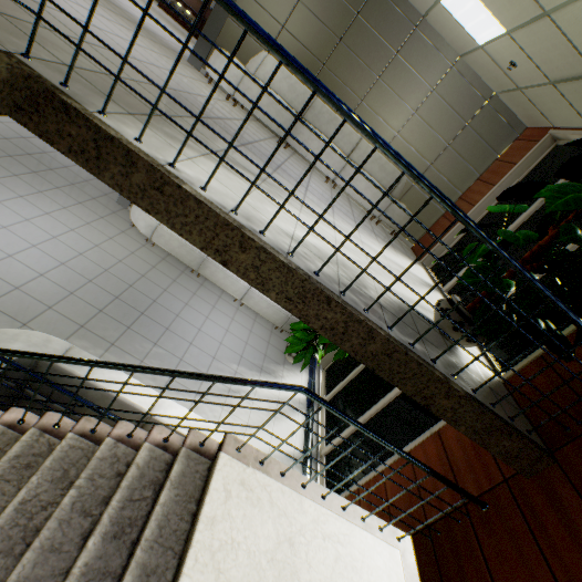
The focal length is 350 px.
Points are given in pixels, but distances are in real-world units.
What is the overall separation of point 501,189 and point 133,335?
7249 mm

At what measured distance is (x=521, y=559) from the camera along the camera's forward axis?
109 inches

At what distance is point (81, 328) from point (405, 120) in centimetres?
717

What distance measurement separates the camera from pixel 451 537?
3.38m

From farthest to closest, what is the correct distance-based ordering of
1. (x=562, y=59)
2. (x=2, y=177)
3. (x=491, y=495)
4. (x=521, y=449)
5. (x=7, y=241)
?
(x=2, y=177)
(x=7, y=241)
(x=562, y=59)
(x=491, y=495)
(x=521, y=449)

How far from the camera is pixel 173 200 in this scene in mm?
2354

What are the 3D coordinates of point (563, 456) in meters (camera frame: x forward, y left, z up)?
(2.99, -2.41, -1.46)

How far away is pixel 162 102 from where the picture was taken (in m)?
3.60

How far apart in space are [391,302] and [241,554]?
2470mm

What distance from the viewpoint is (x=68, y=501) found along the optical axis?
2.63m

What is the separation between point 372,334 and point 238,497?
176cm

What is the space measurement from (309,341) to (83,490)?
546cm

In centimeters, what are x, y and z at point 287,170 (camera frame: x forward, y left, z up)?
(534, 5, 177)

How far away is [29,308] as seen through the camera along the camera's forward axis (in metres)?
5.11

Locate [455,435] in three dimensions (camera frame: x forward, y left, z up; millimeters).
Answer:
(4095, -1965, -1728)

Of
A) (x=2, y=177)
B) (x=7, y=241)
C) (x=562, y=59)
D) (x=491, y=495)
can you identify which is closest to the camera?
(x=491, y=495)

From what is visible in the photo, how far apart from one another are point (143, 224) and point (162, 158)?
20.0 ft

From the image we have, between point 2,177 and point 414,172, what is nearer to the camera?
point 414,172

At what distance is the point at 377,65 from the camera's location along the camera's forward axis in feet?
23.3

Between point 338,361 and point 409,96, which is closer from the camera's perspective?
point 409,96

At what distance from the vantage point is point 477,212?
702 cm

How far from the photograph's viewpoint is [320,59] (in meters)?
7.14
